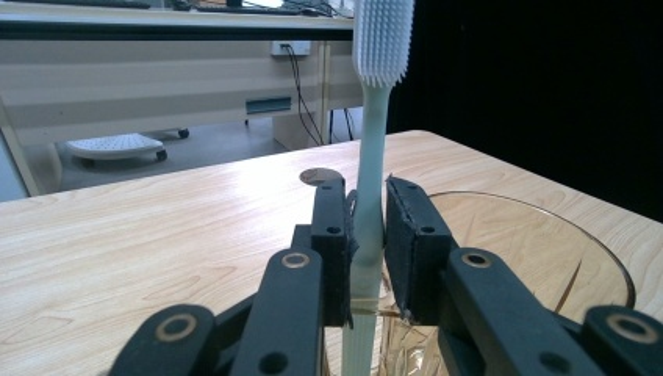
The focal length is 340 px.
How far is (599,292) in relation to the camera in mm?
116

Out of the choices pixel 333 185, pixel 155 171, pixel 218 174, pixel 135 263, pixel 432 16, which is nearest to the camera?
pixel 333 185

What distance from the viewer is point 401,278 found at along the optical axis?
0.084 meters

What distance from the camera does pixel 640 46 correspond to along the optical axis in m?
0.861

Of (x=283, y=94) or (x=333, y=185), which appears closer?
(x=333, y=185)

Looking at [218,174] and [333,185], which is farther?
[218,174]

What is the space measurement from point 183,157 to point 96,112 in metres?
0.715

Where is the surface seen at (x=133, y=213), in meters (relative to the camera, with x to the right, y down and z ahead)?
(-0.181, 0.024, 0.310)

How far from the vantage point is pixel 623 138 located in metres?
0.924

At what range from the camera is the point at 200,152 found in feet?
6.498

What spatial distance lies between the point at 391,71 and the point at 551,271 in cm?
11.1

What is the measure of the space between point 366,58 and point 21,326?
0.808 feet

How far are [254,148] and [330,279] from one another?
2066 mm

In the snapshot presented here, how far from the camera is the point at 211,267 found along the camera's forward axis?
0.829ft

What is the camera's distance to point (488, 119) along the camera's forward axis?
1.289 metres

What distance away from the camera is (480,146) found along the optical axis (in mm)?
1343

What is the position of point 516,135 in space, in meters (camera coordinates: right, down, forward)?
(0.665, -0.184, 1.198)

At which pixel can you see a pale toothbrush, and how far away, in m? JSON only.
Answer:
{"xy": [371, 157], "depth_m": 0.103}
